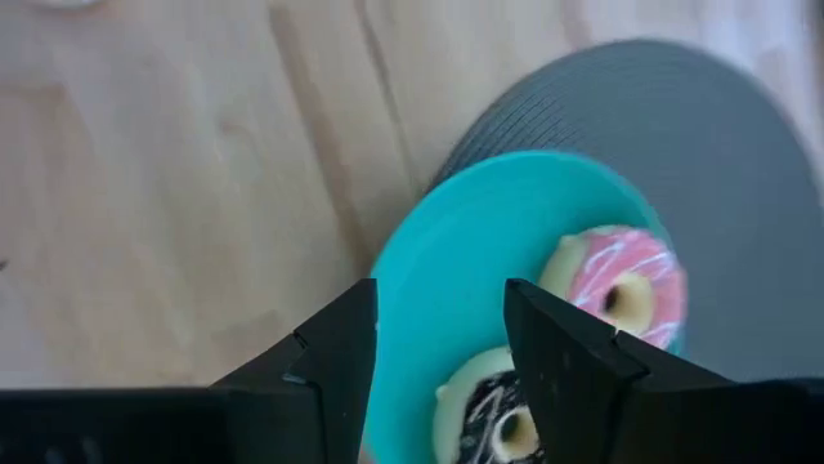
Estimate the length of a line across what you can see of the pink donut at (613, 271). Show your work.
Physical size: about 7.9 cm
Opposite edges: (560, 243), (686, 306)
Size in the image = sqrt((686 - 560)^2 + (306 - 243)^2) = 141 px
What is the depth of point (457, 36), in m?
0.23
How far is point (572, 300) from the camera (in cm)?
20.8
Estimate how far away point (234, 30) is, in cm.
19.0
